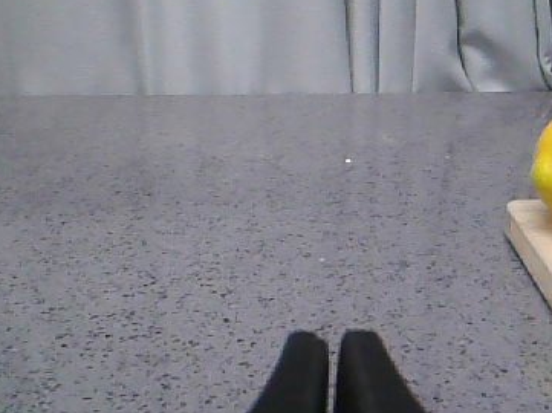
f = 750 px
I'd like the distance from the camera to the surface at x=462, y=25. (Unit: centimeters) 70.2 cm
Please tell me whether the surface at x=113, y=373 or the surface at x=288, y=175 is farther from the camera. the surface at x=288, y=175
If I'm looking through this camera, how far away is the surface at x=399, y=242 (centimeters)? 40.3 cm
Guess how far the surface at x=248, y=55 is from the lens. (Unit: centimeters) 71.1 cm
